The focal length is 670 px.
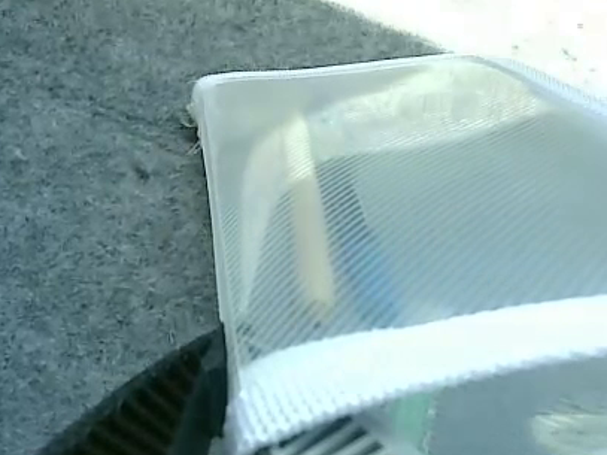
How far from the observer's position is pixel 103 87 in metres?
0.285

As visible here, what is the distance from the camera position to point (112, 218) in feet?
0.905

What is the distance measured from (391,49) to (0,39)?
16.9 centimetres

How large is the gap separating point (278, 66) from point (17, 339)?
158 millimetres

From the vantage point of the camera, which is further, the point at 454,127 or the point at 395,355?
the point at 454,127

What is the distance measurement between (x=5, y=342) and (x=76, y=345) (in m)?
0.029

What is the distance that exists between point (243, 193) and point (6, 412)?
0.426 ft

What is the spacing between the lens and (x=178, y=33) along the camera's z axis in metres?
0.291

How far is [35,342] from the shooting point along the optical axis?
266mm

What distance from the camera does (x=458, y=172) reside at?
26.9cm

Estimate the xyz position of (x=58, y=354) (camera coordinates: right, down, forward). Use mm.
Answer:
(-99, 51, 265)

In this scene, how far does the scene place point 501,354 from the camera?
109 millimetres

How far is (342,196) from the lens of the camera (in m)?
0.266

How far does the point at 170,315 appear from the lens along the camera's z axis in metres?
0.271

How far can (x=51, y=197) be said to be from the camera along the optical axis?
276mm

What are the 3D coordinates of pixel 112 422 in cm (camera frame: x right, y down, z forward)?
(-3.0, 3.1, 10.3)

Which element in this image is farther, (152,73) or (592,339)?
(152,73)

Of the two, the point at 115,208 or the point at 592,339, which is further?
the point at 115,208

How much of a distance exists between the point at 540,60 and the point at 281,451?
0.812 feet

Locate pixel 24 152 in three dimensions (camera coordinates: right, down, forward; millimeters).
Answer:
(-118, -32, 278)

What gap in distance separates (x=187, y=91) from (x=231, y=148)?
35 millimetres
